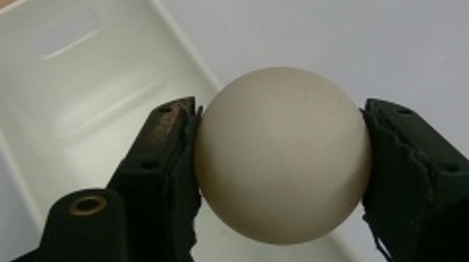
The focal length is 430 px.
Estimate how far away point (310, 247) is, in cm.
25.1
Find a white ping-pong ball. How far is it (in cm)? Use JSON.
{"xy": [282, 144], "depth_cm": 7.4}
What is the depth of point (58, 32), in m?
0.288
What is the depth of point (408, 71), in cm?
29.8
